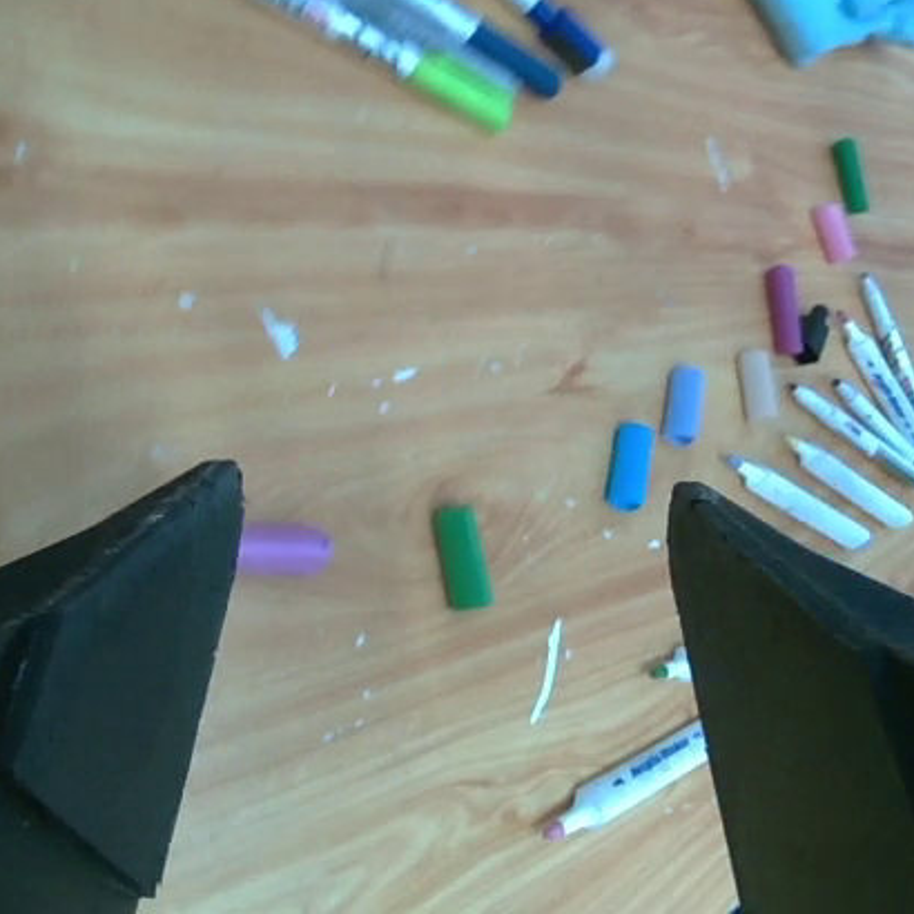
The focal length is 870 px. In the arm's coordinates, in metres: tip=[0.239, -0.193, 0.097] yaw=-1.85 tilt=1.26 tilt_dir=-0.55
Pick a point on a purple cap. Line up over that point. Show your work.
Purple cap: at (270, 547)
Where the gripper would land: (220, 539)
Gap right in the image ≈ 0.009 m
Gap up in the image ≈ -0.003 m
Image right, in the arm's axes = (cos(yaw), sin(yaw)) = (cos(-1.85), sin(-1.85)) = (-0.276, -0.961)
Image up, in the arm's axes = (-sin(yaw), cos(yaw)) = (0.961, -0.276)
Move = gap right * image right + gap up * image up = 0.009 * (-0.276, -0.961) + (-0.003) * (0.961, -0.276) = (-0.005, -0.008) m
Target = tip + move = (0.239, -0.193) + (-0.005, -0.008) = (0.234, -0.201) m
Length of the move = sqrt((-0.005)^2 + (-0.008)^2) = 0.009 m
Already lined up (within 0.02 m)? 0.009 < 0.02, so yes
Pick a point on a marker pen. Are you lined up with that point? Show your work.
Marker pen: at (681, 752)
Where the gripper would land: (220, 539)
Gap right in the image ≈ 0.175 m
Gap up in the image ≈ -0.059 m
Image right, in the arm's axes = (cos(yaw), sin(yaw)) = (cos(-1.85), sin(-1.85)) = (-0.276, -0.961)
Image up, in the arm's axes = (-sin(yaw), cos(yaw)) = (0.961, -0.276)
Move = gap right * image right + gap up * image up = 0.175 * (-0.276, -0.961) + (-0.059) * (0.961, -0.276) = (-0.105, -0.152) m
Target = tip + move = (0.239, -0.193) + (-0.105, -0.152) = (0.134, -0.345) m
Length of the move = sqrt((-0.105)^2 + (-0.152)^2) = 0.185 m
Lined up (within 0.02 m)? 0.185 >= 0.02, so no
